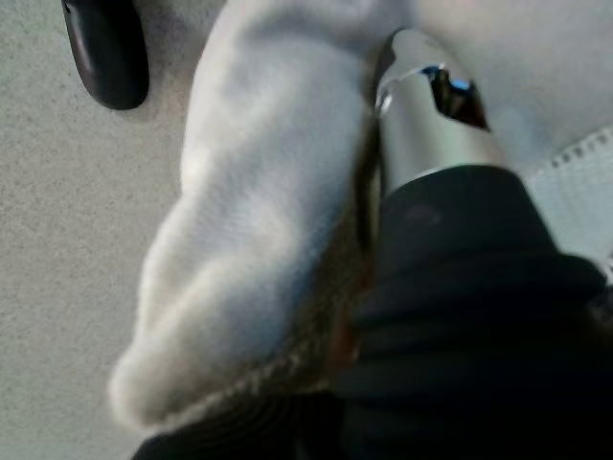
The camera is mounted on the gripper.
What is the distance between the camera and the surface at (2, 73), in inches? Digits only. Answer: 11.8
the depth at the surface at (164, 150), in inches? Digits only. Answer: 14.1
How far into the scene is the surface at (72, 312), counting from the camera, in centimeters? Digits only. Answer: 38.5
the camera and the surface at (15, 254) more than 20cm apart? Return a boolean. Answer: True
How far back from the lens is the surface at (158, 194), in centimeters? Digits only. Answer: 37.0
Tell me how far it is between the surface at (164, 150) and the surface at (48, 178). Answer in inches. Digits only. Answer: 5.1
